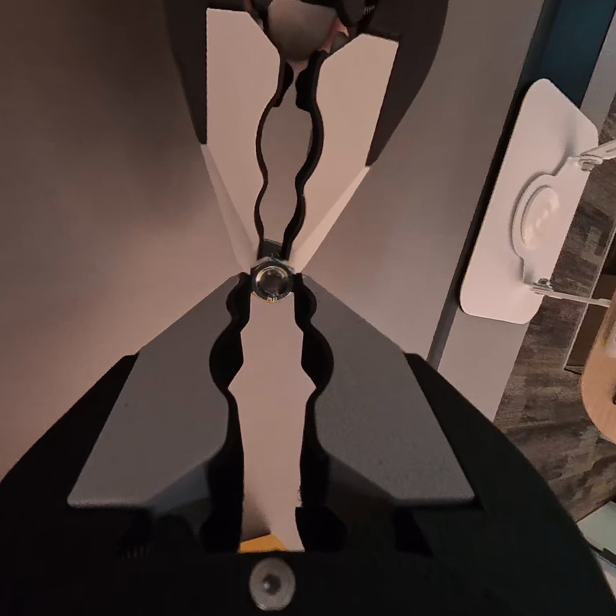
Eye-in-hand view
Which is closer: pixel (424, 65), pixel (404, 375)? Pixel (404, 375)
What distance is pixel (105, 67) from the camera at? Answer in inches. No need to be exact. 7 inches
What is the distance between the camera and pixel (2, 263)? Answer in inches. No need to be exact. 7 inches
